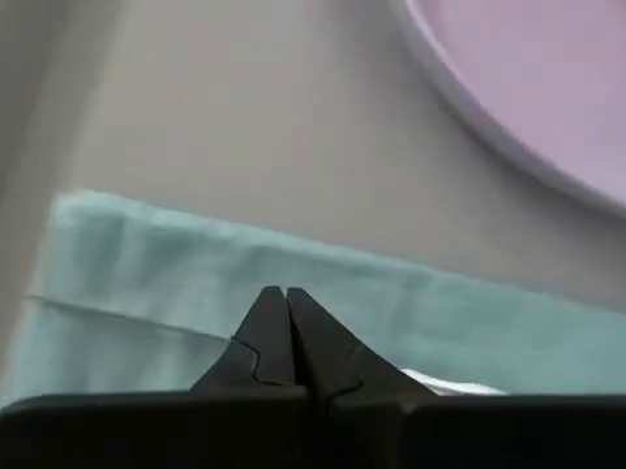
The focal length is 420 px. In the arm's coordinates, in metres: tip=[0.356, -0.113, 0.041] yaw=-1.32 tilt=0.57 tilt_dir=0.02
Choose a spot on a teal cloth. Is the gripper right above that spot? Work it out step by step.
Teal cloth: pixel (155, 272)
Where the gripper would land: (268, 315)
Gap right in the picture ≈ -0.038 m
Gap up in the picture ≈ 0.014 m
Picture right, in the arm's axes = (cos(yaw), sin(yaw)) = (cos(-1.32), sin(-1.32)) = (0.248, -0.969)
Picture up, in the arm's axes = (-sin(yaw), cos(yaw)) = (0.969, 0.248)
Move = gap right × picture right + gap up × picture up = -0.038 × (0.248, -0.969) + 0.014 × (0.969, 0.248) = (0.004, 0.040) m
New position = tip + move = (0.356, -0.113) + (0.004, 0.040) = (0.360, -0.073) m
Distance to move = √(0.004² + 0.040²) = 0.040 m
Lined up (within 0.02 m)? 0.040 ≥ 0.02, so no
